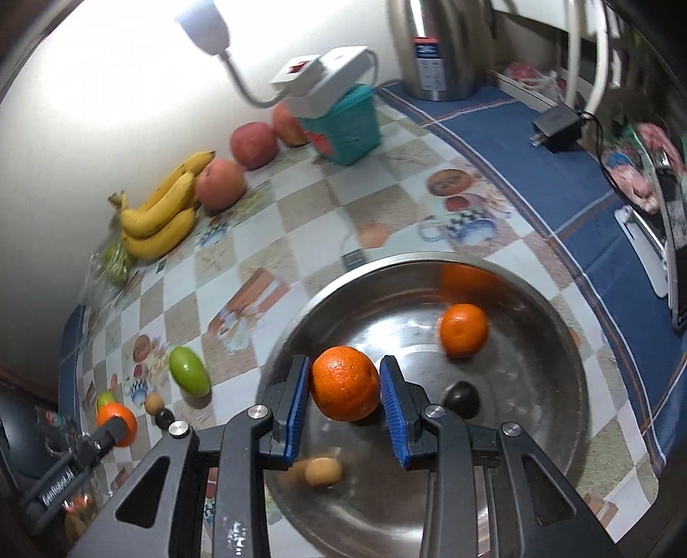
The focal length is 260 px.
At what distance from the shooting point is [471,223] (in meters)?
0.217

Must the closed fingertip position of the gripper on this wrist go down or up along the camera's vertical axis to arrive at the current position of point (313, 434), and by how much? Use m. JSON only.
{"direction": "down", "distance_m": 0.073}

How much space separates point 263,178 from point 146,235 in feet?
0.693

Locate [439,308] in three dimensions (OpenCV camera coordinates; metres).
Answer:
(0.076, 0.011, 0.196)

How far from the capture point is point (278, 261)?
26.4cm

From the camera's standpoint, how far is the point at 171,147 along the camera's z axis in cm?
33.7

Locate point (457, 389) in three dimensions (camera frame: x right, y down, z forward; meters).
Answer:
(0.076, 0.062, 0.155)

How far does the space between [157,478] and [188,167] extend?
41.4cm

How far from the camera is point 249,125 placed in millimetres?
324

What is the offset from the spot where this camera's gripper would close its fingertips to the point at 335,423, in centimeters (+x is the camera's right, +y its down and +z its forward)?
(-0.6, 6.2, 5.8)

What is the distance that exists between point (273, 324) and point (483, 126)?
365mm

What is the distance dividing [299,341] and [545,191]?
29.1 centimetres

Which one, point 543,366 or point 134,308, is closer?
point 543,366

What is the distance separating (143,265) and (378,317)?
427 millimetres

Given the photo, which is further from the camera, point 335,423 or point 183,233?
point 183,233

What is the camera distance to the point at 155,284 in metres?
0.326

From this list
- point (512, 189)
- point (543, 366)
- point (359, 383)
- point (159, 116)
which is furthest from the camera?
point (159, 116)

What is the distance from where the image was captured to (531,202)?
0.675ft

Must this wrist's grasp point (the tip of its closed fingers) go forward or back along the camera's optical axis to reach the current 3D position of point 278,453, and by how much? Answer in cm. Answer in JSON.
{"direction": "back", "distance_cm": 6.6}

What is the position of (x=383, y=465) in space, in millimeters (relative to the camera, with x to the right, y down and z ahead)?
(30, 125, 163)

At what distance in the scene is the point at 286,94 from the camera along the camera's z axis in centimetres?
19.4

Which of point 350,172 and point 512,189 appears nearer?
point 512,189

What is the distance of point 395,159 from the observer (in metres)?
0.279

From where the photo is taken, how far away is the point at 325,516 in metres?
0.142

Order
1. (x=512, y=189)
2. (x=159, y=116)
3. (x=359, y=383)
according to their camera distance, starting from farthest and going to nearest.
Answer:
(x=159, y=116)
(x=512, y=189)
(x=359, y=383)

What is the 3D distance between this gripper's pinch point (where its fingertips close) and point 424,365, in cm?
8.3

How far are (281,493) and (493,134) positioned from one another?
1.446ft
